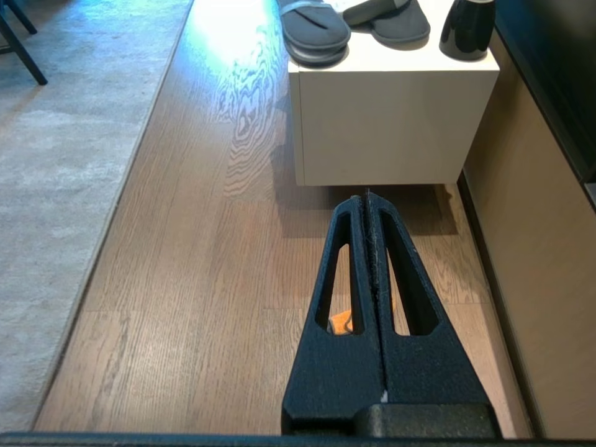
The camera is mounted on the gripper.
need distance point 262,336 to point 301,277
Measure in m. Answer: It's about 0.156 m.
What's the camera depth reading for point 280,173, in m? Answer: Estimated at 1.113 m.
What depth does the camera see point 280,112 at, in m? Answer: About 1.281 m from the camera.
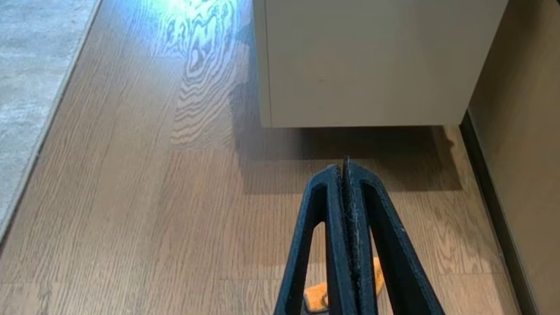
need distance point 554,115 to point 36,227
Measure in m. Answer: It's about 0.898 m.
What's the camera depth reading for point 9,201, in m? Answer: Estimated at 0.916 m.
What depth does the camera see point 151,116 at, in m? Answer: About 1.074 m from the camera.
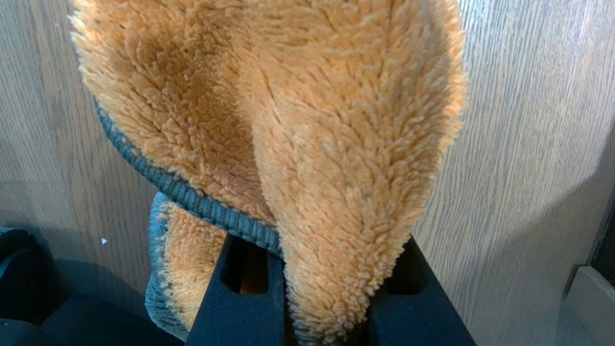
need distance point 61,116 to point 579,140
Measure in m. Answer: It's about 0.559 m.
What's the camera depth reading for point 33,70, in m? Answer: Estimated at 0.399 m.
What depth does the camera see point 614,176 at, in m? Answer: About 0.475 m from the camera.
